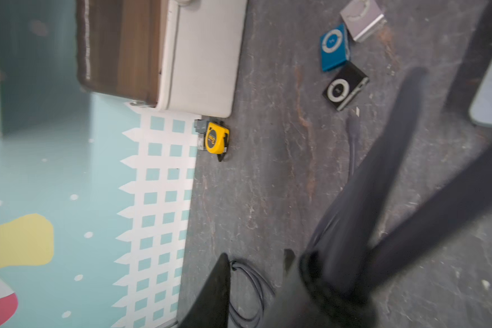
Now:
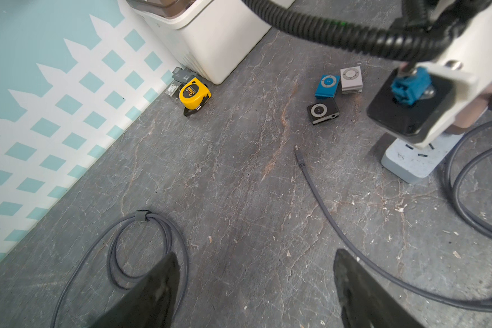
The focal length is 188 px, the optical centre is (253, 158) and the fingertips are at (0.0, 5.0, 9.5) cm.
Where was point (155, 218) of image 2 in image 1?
[240, 267]
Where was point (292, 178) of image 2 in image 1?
[341, 189]
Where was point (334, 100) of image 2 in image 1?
[351, 62]
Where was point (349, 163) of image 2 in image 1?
[410, 141]
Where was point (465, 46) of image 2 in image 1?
out of view
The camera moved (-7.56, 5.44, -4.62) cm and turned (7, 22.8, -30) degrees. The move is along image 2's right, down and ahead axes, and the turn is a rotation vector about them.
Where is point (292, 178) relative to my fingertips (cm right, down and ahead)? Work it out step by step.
Same point in image 1: (341, 189)
Lens distortion: small
Corrected for the turn = (341, 189) rotated by (-7, -22.8, 30) degrees = (234, 229)
Parallax in x = 234 - 292 = -58 px
Pixels from centre = 234 - 253 = -19 px
Depth = (focal length · move right - pixels from centre · move ahead) / parallax = (188 · (-7.56) - (-19) · (-4.62)) / (-58) = (-1421.28 - 87.78) / (-58) = -1509.06 / (-58) = 26.0 cm
Right of the camera = (x - centre x) · depth / focal length = (292 - 253) · 26.0 / 188 = 5.4 cm
Down from the camera = (y - centre y) · depth / focal length = (178 - 158) · 26.0 / 188 = 2.8 cm
Offset = (right, down, depth) - fingertips = (5.4, 2.8, 26.0) - (0.0, 5.0, 9.5) = (5.4, -2.2, 16.5) cm
If I closed now, would that point be between the fingertips? no
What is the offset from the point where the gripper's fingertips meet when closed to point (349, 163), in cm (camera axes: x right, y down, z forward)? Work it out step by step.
Same point in image 1: (410, 141)
Lens distortion: small
Corrected for the turn = (410, 141) rotated by (-7, -22.8, 30) degrees = (300, 214)
Parallax in y = 214 - 163 = 51 px
Pixels from centre = 214 - 158 = 56 px
Depth = (focal length · move down - pixels from centre · move ahead) / parallax = (188 · 5.44 - 56 · (-4.62)) / 51 = (1022.72 - (-258.72)) / 51 = 1281.44 / 51 = 25.1 cm
Right of the camera = (x - centre x) · depth / focal length = (349 - 253) · 25.1 / 188 = 12.8 cm
Down from the camera = (y - centre y) · depth / focal length = (163 - 158) · 25.1 / 188 = 0.7 cm
Offset = (right, down, depth) - fingertips = (12.8, 0.7, 25.1) - (0.0, 5.0, 9.5) = (12.8, -4.3, 15.6) cm
If I closed now, would that point be between the fingertips? no
